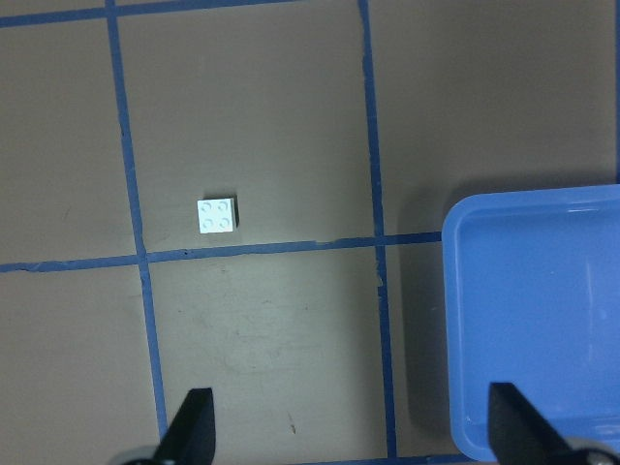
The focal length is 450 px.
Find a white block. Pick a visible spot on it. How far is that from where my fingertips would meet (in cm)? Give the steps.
Where the fingertips would meet: at (347, 395), depth ≈ 16.0 cm
White block: at (216, 212), depth ≈ 43.3 cm
Forward = object depth − fingertip depth = 43.3 − 16.0 = 27.3 cm
Right of the fingertips ≈ -10.5 cm
Down from the fingertips ≈ -7.8 cm
Distance = √(forward² + right² + down²) = √(27.3² + (-10.5)² + (-7.8)²) = 30.3 cm
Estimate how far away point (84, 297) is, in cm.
46.3
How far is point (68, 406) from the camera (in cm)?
47.8
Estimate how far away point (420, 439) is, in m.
0.48
